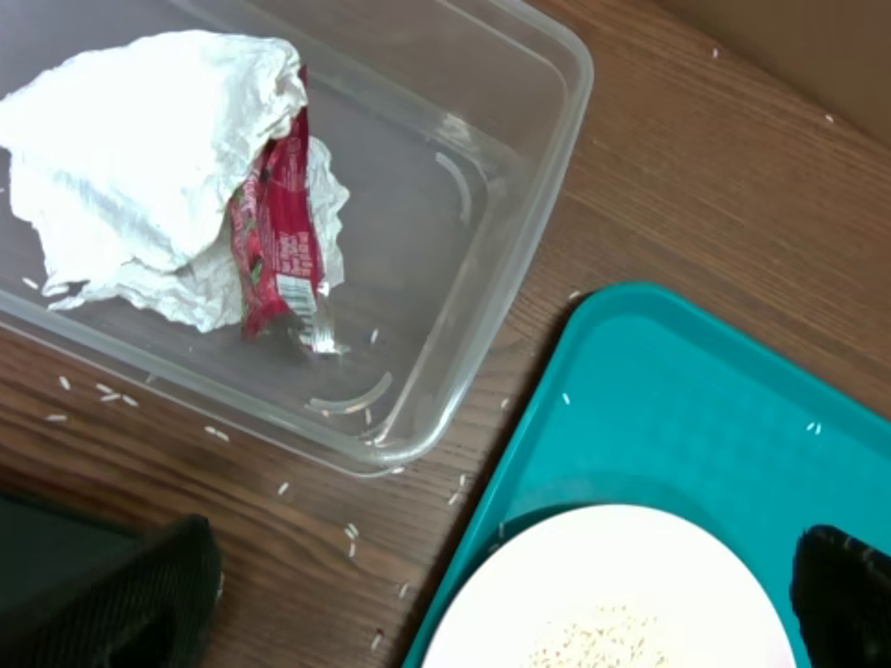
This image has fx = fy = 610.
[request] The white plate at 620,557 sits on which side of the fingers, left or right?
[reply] right
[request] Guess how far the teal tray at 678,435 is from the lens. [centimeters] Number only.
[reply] 32.6
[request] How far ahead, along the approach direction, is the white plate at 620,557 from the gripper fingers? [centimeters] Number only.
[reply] 14.2
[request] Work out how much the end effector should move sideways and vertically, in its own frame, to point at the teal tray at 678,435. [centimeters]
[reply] right 9.2, then down 12.0
